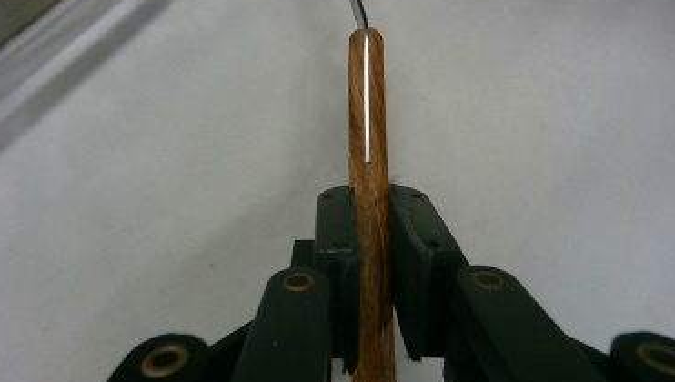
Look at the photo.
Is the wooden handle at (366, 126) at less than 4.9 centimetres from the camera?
No.
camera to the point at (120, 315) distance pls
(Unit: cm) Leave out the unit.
11.0
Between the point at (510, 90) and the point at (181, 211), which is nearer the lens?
point at (181, 211)
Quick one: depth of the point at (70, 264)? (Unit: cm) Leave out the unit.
11.2
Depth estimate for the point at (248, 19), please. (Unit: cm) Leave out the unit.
14.2
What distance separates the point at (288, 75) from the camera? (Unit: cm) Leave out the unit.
13.8
